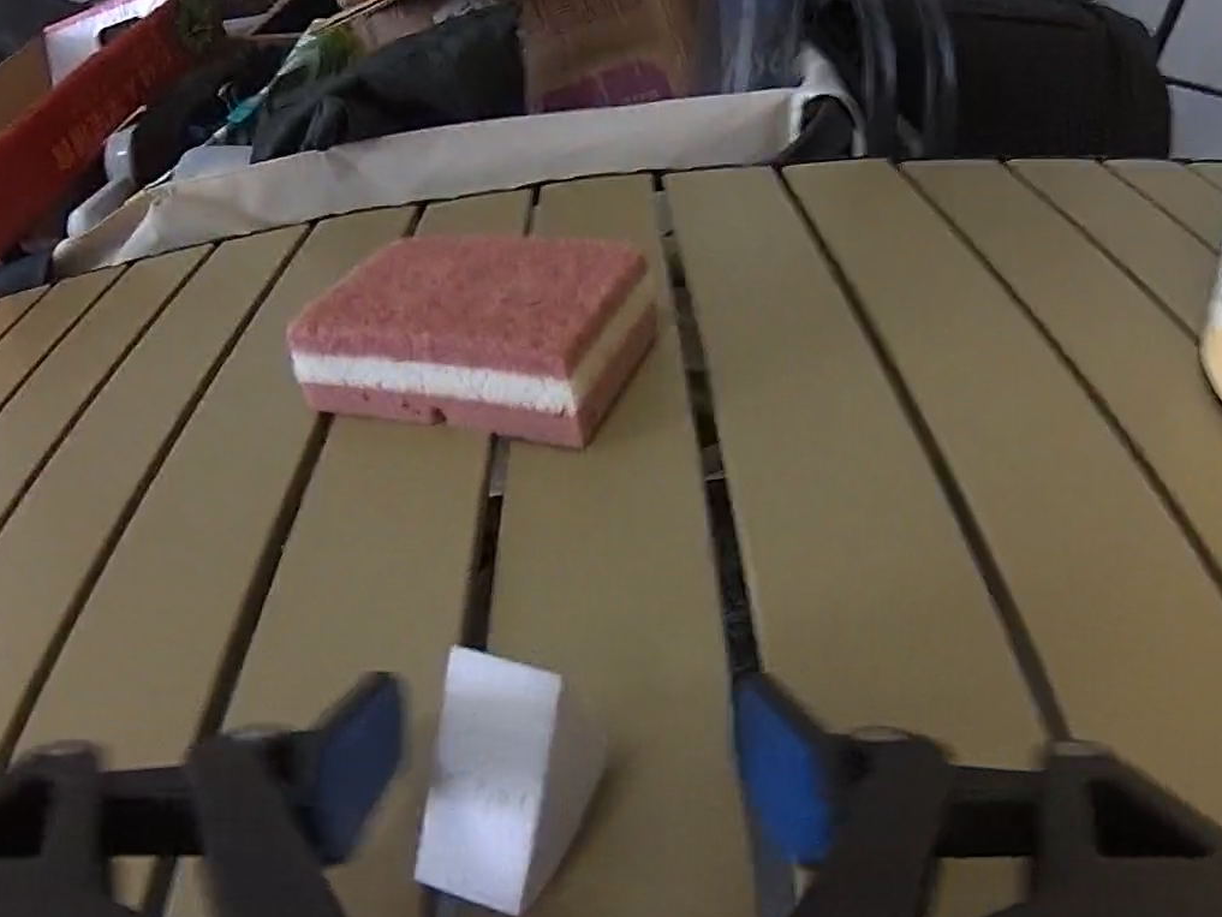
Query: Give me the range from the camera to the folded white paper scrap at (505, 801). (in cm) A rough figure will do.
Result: 14
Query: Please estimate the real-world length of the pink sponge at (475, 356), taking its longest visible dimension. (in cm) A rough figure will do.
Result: 11
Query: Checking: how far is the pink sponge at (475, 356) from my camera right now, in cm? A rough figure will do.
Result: 25
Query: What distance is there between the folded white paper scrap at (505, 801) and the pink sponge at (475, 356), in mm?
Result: 143
